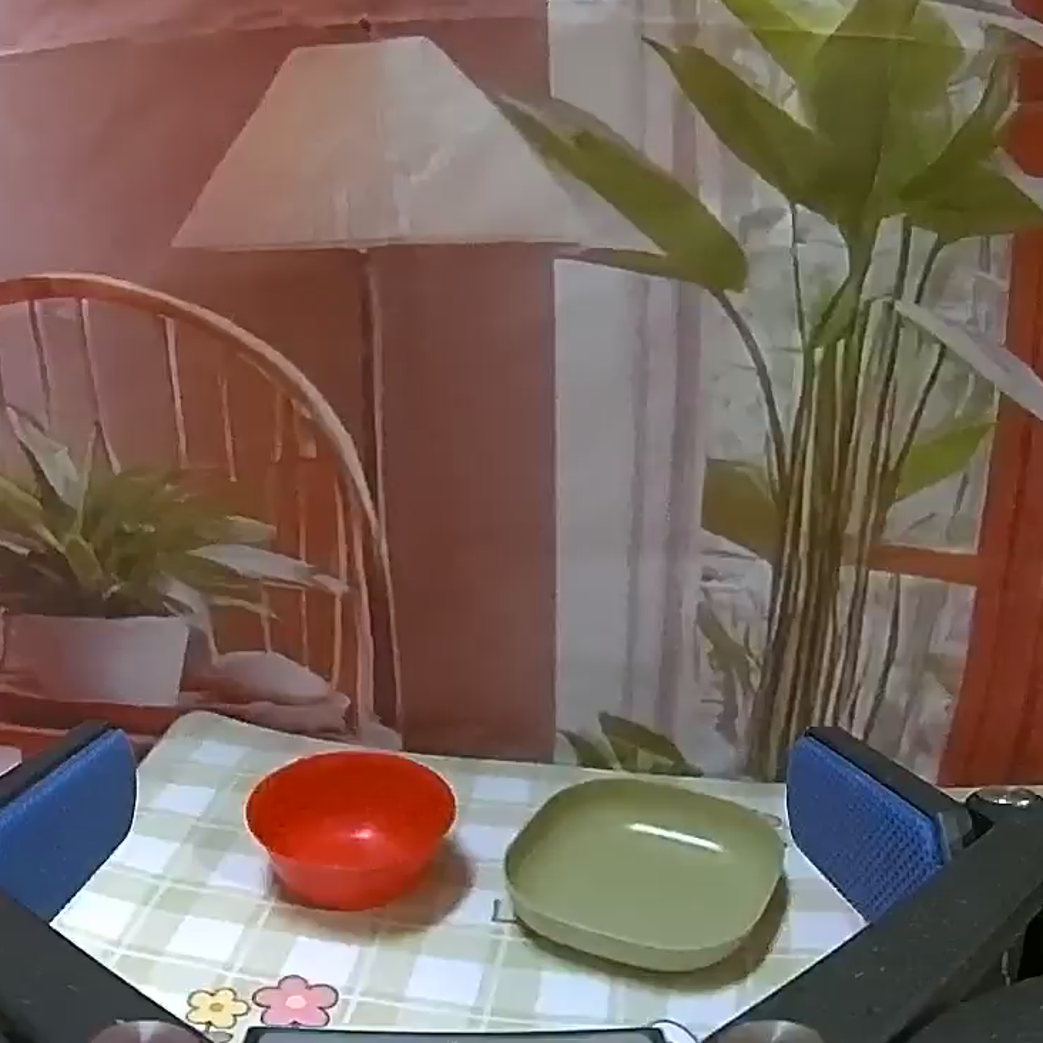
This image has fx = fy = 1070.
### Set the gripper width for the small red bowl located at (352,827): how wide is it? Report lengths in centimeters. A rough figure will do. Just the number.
11

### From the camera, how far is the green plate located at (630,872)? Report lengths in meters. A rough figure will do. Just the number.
0.57

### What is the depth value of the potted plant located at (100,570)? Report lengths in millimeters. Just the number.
712

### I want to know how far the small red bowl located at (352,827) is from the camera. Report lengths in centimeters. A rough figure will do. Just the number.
60

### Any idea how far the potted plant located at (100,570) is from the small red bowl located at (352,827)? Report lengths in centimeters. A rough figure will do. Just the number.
26

